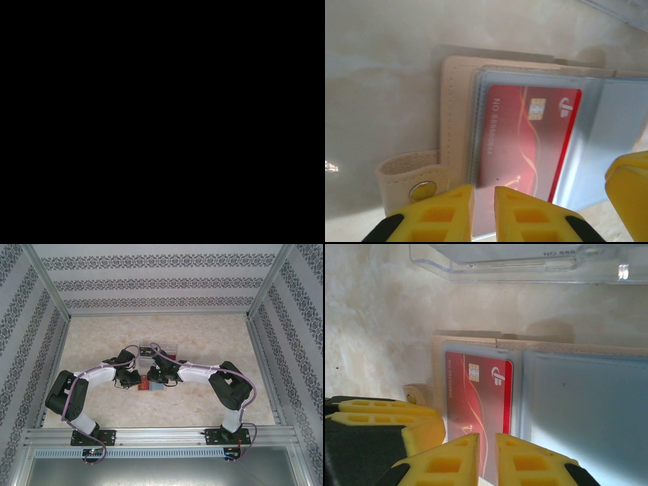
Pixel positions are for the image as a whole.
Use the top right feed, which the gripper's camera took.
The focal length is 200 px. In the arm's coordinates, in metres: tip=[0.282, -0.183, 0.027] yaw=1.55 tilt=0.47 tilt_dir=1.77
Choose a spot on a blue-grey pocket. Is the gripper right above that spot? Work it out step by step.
Blue-grey pocket: at (622, 121)
Where the gripper would land: (477, 184)
Offset right in the picture ≈ 0.104 m
Offset up in the picture ≈ 0.020 m
Picture right, in the arm's axes = (cos(yaw), sin(yaw)) = (cos(1.55), sin(1.55)) = (0.021, 1.000)
Picture up, in the arm's axes = (-sin(yaw), cos(yaw)) = (-1.000, 0.021)
Move = offset right × picture right + offset up × picture up = 0.104 × (0.021, 1.000) + 0.020 × (-1.000, 0.021) = (-0.018, 0.104) m
Target = tip + move = (0.282, -0.183) + (-0.018, 0.104) = (0.264, -0.079) m
Distance to move = √((-0.018)² + 0.104²) = 0.106 m
Lined up (within 0.02 m)? 0.106 ≥ 0.02, so no
